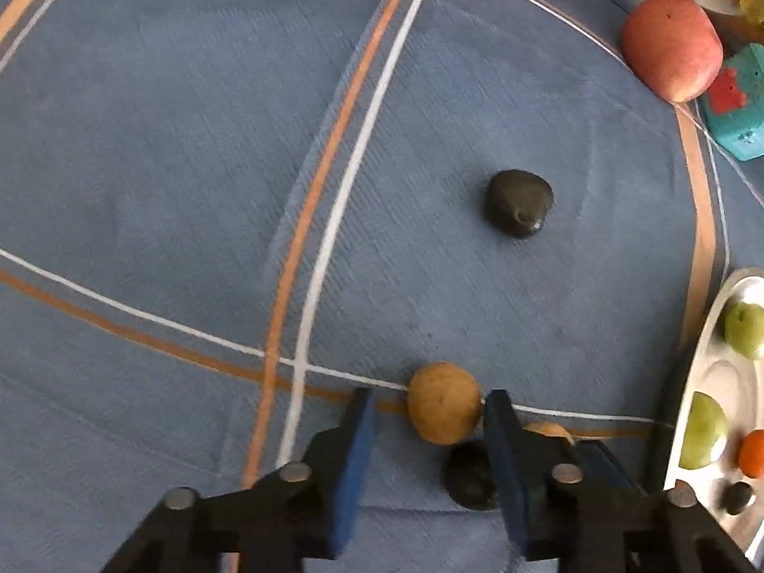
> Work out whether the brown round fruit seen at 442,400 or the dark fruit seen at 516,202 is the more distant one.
The dark fruit.
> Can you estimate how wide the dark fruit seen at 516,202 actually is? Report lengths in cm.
Approximately 2.4 centimetres.
